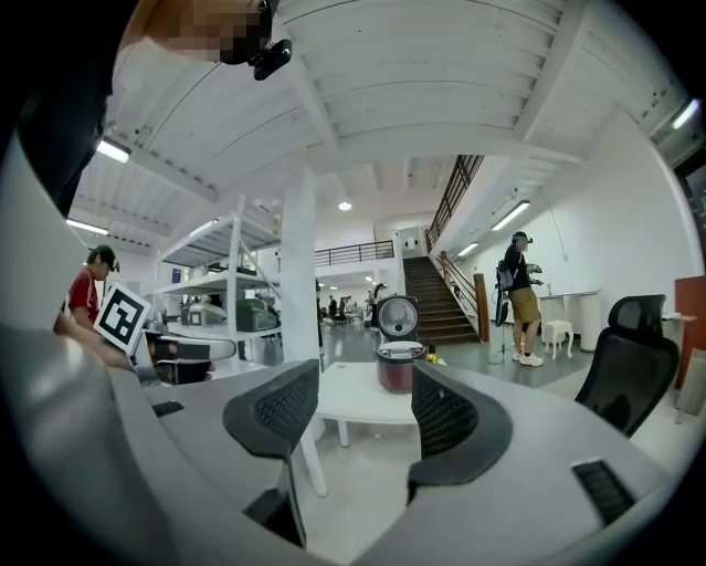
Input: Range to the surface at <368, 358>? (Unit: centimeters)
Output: 272.0 cm.
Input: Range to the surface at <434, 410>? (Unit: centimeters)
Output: 7.5 cm.
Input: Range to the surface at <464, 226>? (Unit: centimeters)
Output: 315.3 cm.
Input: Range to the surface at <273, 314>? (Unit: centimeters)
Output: 134.3 cm.
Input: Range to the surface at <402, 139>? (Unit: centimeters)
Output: 131.4 cm.
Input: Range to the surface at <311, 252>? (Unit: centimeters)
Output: 152.6 cm.
